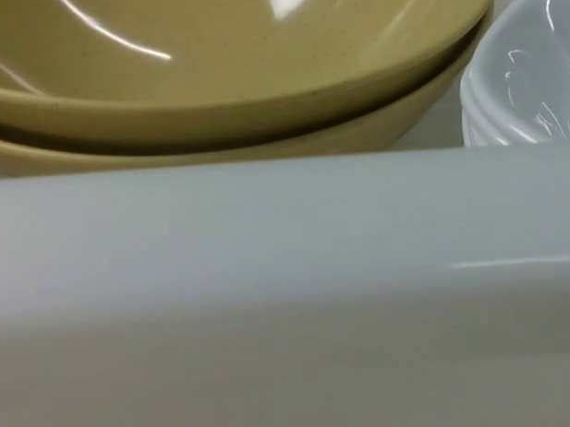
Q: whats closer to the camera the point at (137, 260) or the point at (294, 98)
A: the point at (137, 260)
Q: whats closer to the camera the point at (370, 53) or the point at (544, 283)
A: the point at (544, 283)
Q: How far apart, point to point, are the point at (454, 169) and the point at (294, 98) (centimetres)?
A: 11.5cm
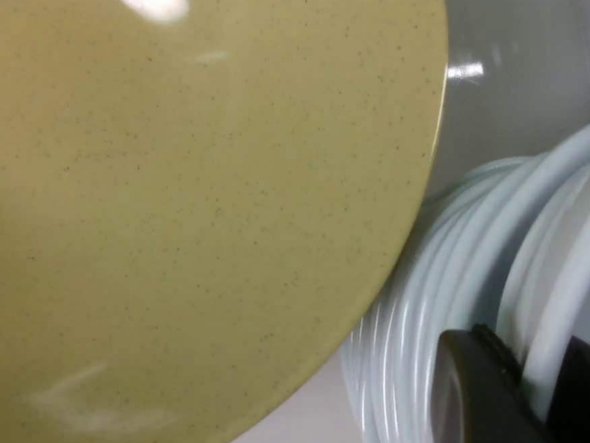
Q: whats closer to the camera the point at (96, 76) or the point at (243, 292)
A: the point at (243, 292)
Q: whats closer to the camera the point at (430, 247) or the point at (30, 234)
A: the point at (430, 247)
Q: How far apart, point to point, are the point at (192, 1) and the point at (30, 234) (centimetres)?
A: 10.1cm
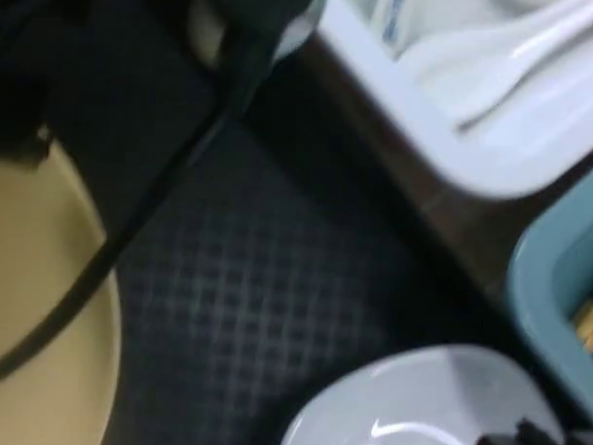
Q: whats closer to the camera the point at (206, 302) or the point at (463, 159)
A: the point at (463, 159)
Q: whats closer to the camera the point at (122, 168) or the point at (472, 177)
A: the point at (472, 177)
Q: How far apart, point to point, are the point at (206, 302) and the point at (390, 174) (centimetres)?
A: 9.9cm
